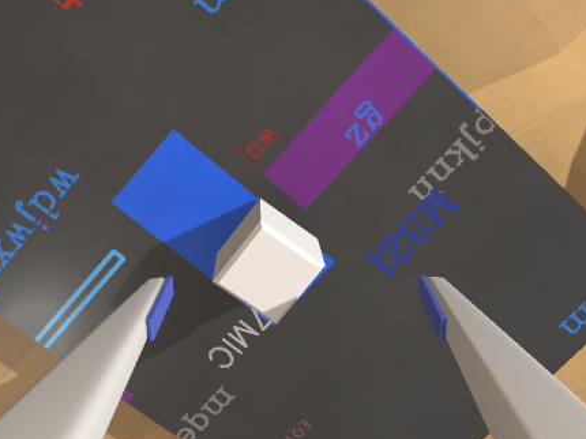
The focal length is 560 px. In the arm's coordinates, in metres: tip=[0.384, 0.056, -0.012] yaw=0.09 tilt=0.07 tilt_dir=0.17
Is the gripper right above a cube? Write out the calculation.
Cube: pixel (267, 262)
Spot straight below the gripper: (291, 259)
Gap right in the picture: about -0.007 m
Gap up in the picture: about -0.001 m
Picture right, in the arm's axes = (cos(yaw), sin(yaw)) = (cos(0.09), sin(0.09)) = (0.996, 0.090)
Picture up, in the arm's axes = (-sin(yaw), cos(yaw)) = (-0.090, 0.996)
Move = gap right * picture right + gap up * picture up = -0.007 * (0.996, 0.090) + (-0.001) * (-0.090, 0.996) = (-0.007, -0.002) m
New position = tip + move = (0.384, 0.056) + (-0.007, -0.002) = (0.377, 0.054) m
Distance to move = sqrt((-0.007)^2 + (-0.002)^2) = 0.007 m
Lined up (within 0.02 m)? 0.007 < 0.02, so yes
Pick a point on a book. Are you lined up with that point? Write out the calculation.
Book: pixel (205, 111)
Spot straight below the gripper: (291, 259)
Gap right in the picture: about -0.026 m
Gap up in the picture: about 0.043 m
Picture right, in the arm's axes = (cos(yaw), sin(yaw)) = (cos(0.09), sin(0.09)) = (0.996, 0.090)
Picture up, in the arm's axes = (-sin(yaw), cos(yaw)) = (-0.090, 0.996)
Move = gap right * picture right + gap up * picture up = -0.026 * (0.996, 0.090) + 0.043 * (-0.090, 0.996) = (-0.030, 0.040) m
New position = tip + move = (0.384, 0.056) + (-0.030, 0.040) = (0.354, 0.096) m
Distance to move = sqrt((-0.030)^2 + 0.040^2) = 0.050 m
Lined up (within 0.02 m)? 0.050 >= 0.02, so no
